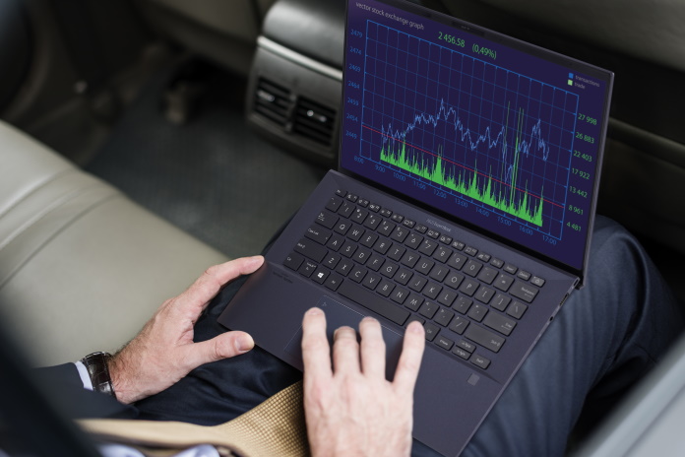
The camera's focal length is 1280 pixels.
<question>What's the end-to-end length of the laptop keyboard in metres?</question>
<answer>0.27</answer>
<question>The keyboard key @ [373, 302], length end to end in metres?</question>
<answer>0.08</answer>
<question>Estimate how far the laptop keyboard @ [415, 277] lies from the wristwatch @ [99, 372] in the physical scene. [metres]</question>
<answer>0.39</answer>
